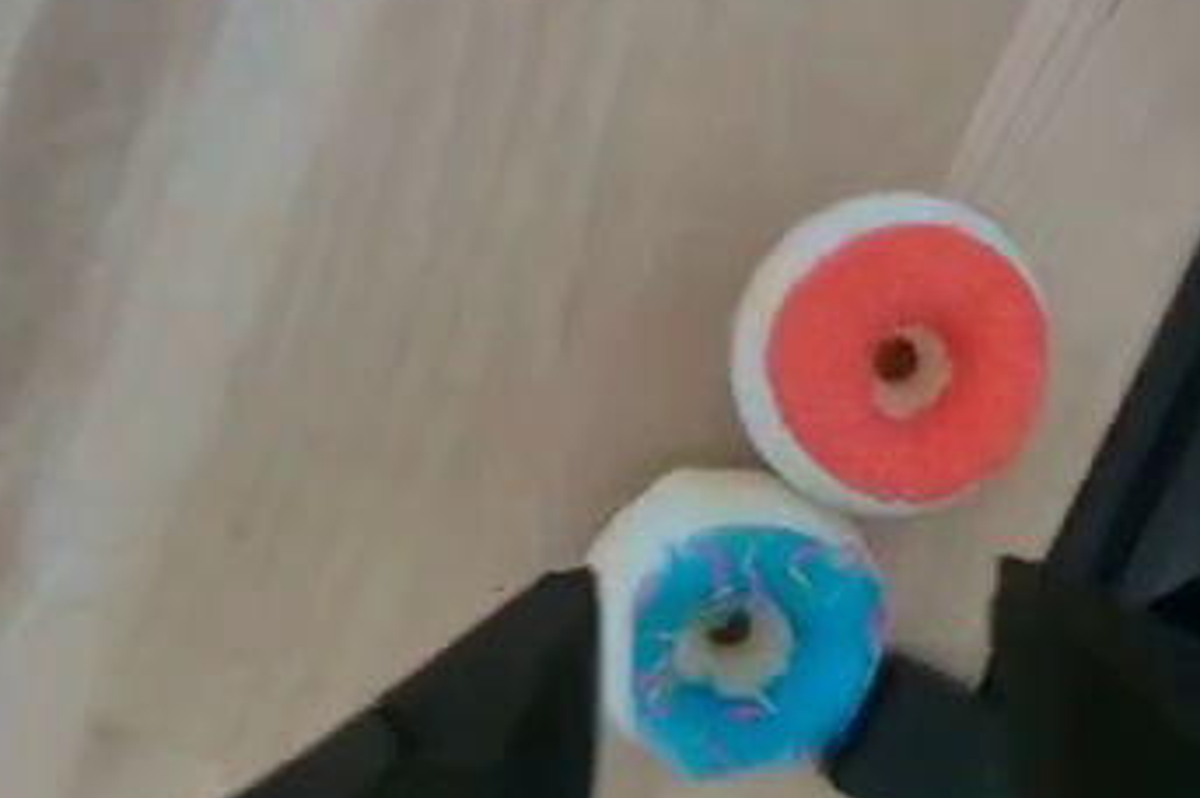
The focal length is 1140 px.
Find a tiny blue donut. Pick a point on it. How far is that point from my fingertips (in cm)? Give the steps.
Where the fingertips would meet: at (785, 590), depth ≈ 11.0 cm
Tiny blue donut: at (736, 579), depth ≈ 17.2 cm
Ahead = object depth - fingertip depth = 17.2 - 11.0 = 6.2 cm
Right of the fingertips ≈ -0.2 cm
Down from the fingertips ≈ 0.9 cm
Distance = √(ahead² + right² + down²) = √(6.2² + (-0.2)² + 0.9²) = 6.3 cm
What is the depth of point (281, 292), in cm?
18.1
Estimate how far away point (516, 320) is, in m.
0.184
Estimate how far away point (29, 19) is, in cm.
17.2
